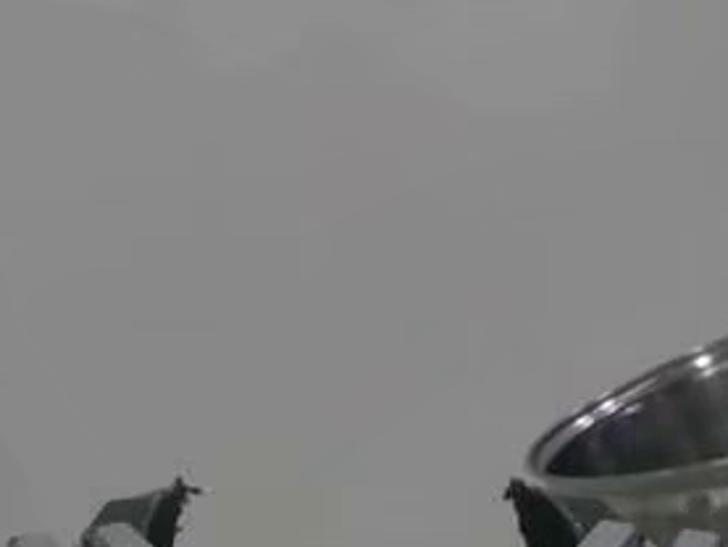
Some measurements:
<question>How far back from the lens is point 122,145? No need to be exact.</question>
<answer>630 mm</answer>
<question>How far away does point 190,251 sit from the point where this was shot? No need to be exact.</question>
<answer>635 mm</answer>
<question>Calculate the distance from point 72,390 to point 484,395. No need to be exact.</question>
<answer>311 mm</answer>
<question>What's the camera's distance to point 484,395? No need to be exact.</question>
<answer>644 mm</answer>
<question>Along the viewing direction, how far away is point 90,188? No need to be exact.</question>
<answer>631 mm</answer>
